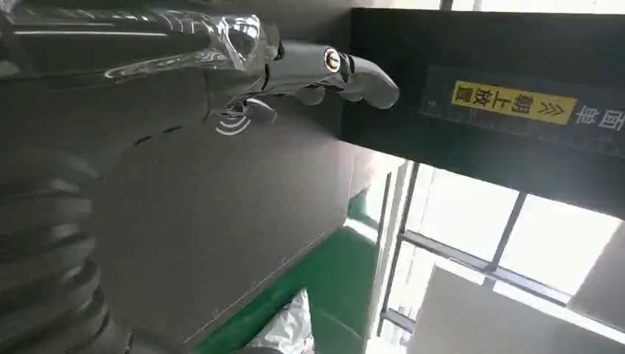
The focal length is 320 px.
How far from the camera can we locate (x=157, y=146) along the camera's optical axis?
0.612 feet

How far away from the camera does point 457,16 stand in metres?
0.260

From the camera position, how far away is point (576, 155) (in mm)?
238

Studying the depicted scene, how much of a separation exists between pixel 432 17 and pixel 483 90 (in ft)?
0.253

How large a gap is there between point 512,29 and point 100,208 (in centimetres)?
30.6

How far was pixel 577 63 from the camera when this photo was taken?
223 millimetres

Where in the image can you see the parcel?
(284, 332)

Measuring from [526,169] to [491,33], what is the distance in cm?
11.5

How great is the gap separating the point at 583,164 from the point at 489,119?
7.4 centimetres

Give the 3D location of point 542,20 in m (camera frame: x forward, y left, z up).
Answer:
(0.228, -0.164, 0.116)

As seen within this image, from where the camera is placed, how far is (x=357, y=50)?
321mm

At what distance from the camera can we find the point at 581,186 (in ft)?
0.792

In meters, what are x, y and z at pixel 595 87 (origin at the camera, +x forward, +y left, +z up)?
(0.221, -0.196, 0.065)

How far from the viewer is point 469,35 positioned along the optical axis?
25.8 cm

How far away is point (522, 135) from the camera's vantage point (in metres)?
0.255
